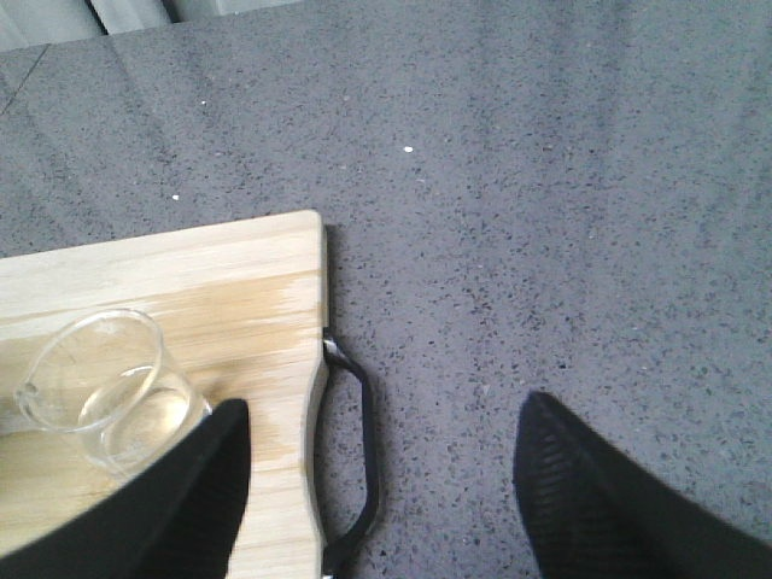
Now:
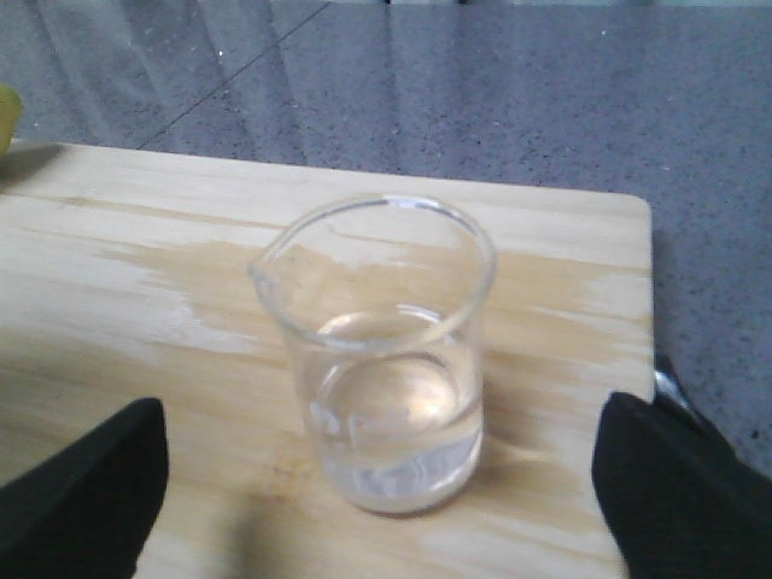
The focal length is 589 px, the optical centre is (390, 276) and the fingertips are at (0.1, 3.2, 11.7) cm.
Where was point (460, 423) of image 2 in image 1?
[185, 424]
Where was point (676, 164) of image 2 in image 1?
[350, 162]
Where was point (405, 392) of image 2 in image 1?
[161, 415]
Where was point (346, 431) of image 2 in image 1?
[131, 455]
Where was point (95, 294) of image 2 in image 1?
out of view
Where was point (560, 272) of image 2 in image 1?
[262, 288]
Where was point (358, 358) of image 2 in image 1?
[114, 420]
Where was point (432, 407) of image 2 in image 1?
[177, 418]
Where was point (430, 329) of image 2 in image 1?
[146, 380]
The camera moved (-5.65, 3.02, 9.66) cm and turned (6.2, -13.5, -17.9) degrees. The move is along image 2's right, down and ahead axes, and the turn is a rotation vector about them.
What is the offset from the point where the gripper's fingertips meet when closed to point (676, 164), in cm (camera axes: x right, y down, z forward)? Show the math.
Match in image 1: (350, 162)
Lens distortion: small
With the camera's turn undone = (350, 162) rotated by (-6.2, 13.5, 17.9) degrees = (515, 240)
Disparity in x = 515 − 676 = -161 px
Pixels from centre = 515 − 390 = 125 px
Depth = (focal length × move right − pixels from centre × move ahead) / disparity = (589 × (-5.65) − 125 × 9.66) / (-161) = (-3327.85 − 1207.5) / (-161) = -4535.35 / (-161) = 28.2 cm
Right of the camera ≈ 13.5 cm
Down from the camera ≈ -5.3 cm
From the fingertips = (right, down, depth) − fingertips = (13.5, -5.3, 28.2) − (0.1, 3.2, 11.7) = (13.4, -8.5, 16.5) cm
Would closing now pinch that exact spot? no
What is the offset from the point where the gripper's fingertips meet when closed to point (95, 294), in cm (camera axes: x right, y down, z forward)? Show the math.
Match in image 1: out of view, so can't triangulate
Estimated depth ≈ 21.7 cm
Right of the camera ≈ -10.7 cm
Down from the camera ≈ 0.7 cm
From the fingertips = (right, down, depth) − fingertips = (-10.7, 0.7, 21.7) − (0.1, 3.2, 11.7) = (-10.8, -2.5, 10.0) cm
Would closing now pinch that exact spot? no
